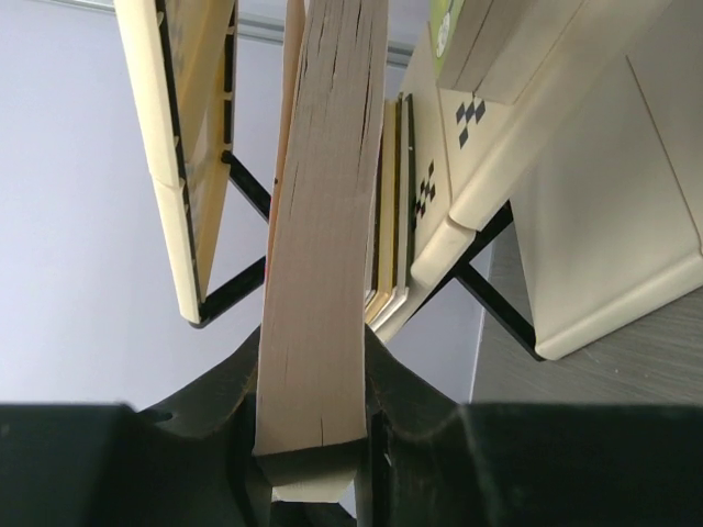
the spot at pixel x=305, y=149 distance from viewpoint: 10.7 cm
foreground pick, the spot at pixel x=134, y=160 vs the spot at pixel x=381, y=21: the spot at pixel x=381, y=21
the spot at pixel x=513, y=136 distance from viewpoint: 27.4 cm
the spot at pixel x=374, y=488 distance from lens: 8.2 cm
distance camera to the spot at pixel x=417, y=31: 75.4 cm
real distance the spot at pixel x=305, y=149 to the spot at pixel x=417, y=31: 73.9 cm
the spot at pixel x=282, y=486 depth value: 9.9 cm
